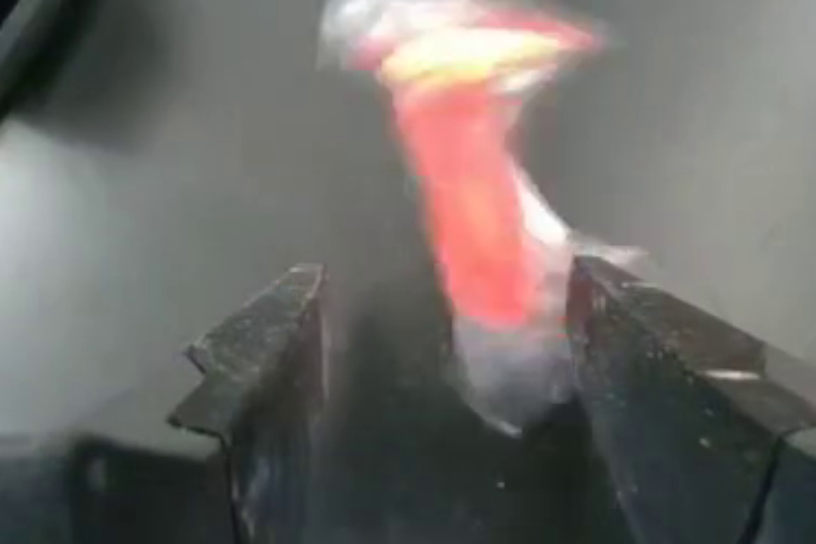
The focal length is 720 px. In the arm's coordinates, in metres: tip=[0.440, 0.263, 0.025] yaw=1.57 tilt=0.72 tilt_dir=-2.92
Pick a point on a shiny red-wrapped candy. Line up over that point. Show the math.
Shiny red-wrapped candy: pixel (474, 185)
Going straight down, the gripper lands at: (456, 318)
Gap right in the picture ~ 0.004 m
Gap up in the picture ~ 0.023 m
Picture right, in the arm's axes = (cos(yaw), sin(yaw)) = (cos(1.57), sin(1.57)) = (0.001, 1.000)
Picture up, in the arm's axes = (-sin(yaw), cos(yaw)) = (-1.000, 0.001)
Move = gap right * picture right + gap up * picture up = 0.004 * (0.001, 1.000) + 0.023 * (-1.000, 0.001) = (-0.023, 0.004) m
New position = tip + move = (0.440, 0.263) + (-0.023, 0.004) = (0.417, 0.267) m
Length of the move = sqrt((-0.023)**2 + 0.004**2) = 0.023 m
Already lined up (within 0.02 m)? 0.023 >= 0.02, so no
